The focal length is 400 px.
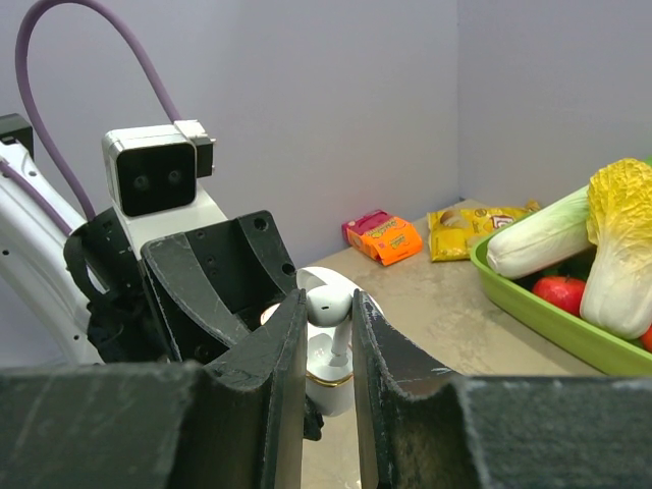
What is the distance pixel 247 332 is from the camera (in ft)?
0.59

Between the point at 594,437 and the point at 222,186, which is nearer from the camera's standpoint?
the point at 594,437

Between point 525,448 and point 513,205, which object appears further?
point 513,205

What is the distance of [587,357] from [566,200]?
214 mm

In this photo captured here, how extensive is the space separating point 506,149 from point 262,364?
2.890ft

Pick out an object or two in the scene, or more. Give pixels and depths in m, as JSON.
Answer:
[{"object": "white earbud", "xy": [330, 304], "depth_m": 0.138}]

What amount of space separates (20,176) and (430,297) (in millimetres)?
571

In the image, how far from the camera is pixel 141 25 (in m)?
0.60

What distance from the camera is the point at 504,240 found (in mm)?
559

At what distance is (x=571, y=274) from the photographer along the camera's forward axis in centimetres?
57.3

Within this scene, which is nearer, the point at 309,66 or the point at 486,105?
the point at 309,66

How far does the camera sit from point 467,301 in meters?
0.66

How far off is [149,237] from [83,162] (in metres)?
0.54

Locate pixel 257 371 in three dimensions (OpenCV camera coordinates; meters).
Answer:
(-0.014, 0.023, 0.075)

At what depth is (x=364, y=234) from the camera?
833 millimetres

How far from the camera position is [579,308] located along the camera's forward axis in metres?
0.51

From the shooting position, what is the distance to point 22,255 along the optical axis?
378 mm

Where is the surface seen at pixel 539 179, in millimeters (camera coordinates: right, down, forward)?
(408, -141, 791)
